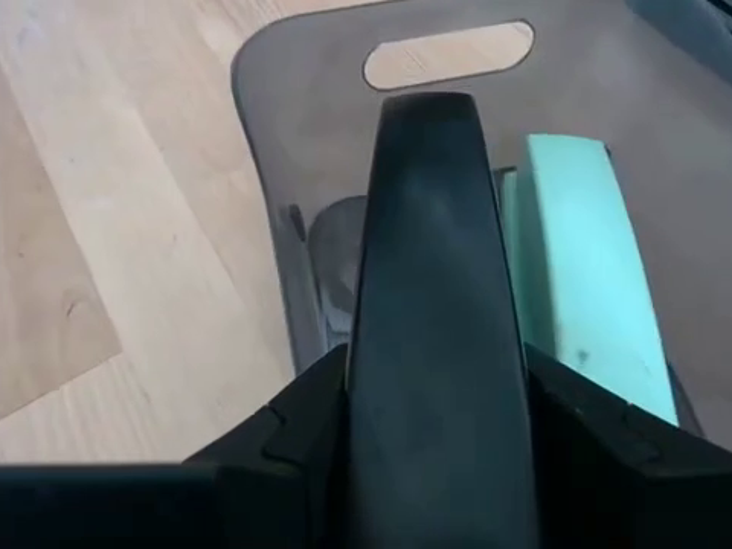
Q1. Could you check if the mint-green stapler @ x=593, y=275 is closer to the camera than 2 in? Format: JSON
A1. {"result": false}

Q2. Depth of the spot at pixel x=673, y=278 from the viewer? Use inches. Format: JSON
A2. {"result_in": 7.4}

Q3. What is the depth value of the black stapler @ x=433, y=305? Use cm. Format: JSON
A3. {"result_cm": 8.3}

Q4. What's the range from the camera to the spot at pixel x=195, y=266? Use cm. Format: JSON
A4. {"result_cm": 20.0}

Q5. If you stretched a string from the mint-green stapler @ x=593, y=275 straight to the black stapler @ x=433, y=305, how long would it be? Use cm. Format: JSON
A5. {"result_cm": 6.8}

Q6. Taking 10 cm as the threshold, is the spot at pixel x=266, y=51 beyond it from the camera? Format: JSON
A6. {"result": true}

